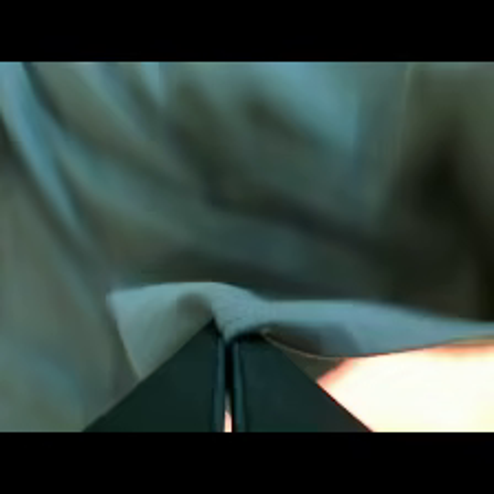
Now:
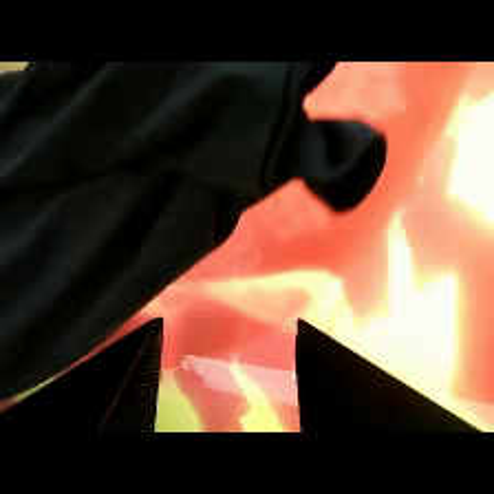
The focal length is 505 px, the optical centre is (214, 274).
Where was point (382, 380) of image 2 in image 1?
on the gripper
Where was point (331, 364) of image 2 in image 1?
on the gripper
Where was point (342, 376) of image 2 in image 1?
on the gripper
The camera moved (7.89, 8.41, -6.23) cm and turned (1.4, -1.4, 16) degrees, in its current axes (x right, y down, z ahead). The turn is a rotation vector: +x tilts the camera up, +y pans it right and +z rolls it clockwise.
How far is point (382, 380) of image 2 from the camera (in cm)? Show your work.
In image 1: it moves with the camera, so can't triangulate
Estimated depth ≈ 12.0 cm
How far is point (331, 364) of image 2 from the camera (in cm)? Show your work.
In image 1: it moves with the camera, so can't triangulate
Estimated depth ≈ 12.9 cm
